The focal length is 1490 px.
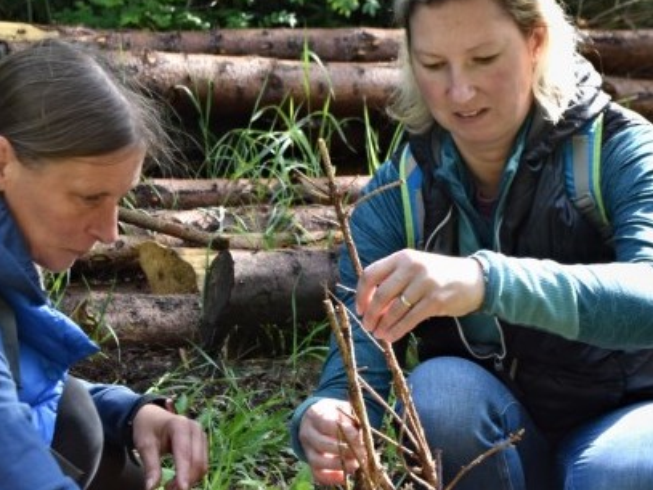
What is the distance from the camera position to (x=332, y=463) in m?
2.63

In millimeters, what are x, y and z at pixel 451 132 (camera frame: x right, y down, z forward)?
(262, -235, 3128)

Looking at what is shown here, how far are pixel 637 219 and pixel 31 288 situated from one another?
1.21 metres

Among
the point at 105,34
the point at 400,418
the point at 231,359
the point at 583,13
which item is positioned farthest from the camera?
the point at 583,13

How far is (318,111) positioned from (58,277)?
1422 millimetres

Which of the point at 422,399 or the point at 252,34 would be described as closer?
the point at 422,399

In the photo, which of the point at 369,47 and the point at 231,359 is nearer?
the point at 231,359

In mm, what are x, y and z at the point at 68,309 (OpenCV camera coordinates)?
(-790, 198, 4610)

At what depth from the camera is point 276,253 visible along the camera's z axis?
4.66 metres

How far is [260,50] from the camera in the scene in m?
6.22

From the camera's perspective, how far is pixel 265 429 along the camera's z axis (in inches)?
161

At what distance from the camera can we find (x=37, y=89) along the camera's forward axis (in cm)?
243

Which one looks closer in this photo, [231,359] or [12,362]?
[12,362]

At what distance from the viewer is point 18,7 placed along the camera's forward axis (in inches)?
274

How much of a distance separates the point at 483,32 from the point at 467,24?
0.12 ft

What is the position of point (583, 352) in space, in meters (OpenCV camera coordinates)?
(0.53, 0.22, 3.06)

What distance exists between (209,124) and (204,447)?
3188 mm

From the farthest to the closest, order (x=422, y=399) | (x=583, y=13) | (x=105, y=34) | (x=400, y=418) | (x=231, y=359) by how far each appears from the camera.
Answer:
(x=583, y=13), (x=105, y=34), (x=231, y=359), (x=422, y=399), (x=400, y=418)

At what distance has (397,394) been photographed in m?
2.86

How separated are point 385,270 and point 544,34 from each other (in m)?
0.84

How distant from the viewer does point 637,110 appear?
6.53 m

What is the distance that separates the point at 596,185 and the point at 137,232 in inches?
94.0

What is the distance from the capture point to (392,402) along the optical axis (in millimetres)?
3321
